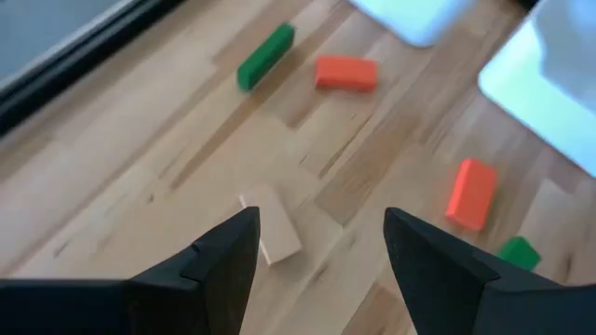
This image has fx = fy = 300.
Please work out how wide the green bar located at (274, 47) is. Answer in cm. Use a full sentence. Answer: Edge to edge, the green bar located at (274, 47) spans 2.3 centimetres.
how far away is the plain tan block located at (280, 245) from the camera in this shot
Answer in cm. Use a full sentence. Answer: The plain tan block located at (280, 245) lies at roughly 25.5 centimetres from the camera.
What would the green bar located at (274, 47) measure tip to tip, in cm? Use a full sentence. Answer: End to end, the green bar located at (274, 47) spans about 7.9 centimetres.
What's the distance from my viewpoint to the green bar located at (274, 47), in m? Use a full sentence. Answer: The green bar located at (274, 47) is at a depth of 0.289 metres.
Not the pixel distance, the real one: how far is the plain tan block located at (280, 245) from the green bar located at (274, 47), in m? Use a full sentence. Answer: The plain tan block located at (280, 245) and the green bar located at (274, 47) are 0.184 metres apart.
